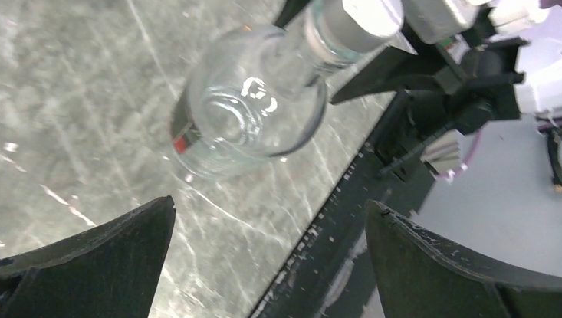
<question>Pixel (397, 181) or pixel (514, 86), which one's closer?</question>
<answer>pixel (514, 86)</answer>
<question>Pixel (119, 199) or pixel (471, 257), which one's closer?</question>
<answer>pixel (471, 257)</answer>
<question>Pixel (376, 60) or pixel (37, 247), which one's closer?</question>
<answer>pixel (37, 247)</answer>
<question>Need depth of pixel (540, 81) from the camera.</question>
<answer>12.5 in</answer>
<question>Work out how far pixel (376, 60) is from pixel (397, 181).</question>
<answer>7.6 in</answer>
